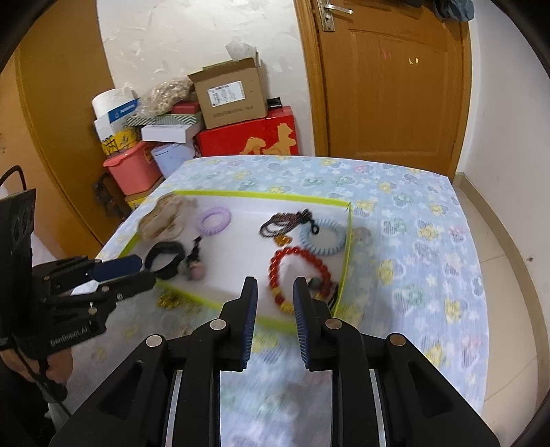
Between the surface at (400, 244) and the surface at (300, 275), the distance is 4.9 inches.
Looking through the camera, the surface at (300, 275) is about 8.3 inches away.
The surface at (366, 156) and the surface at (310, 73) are 19.1 inches apart.
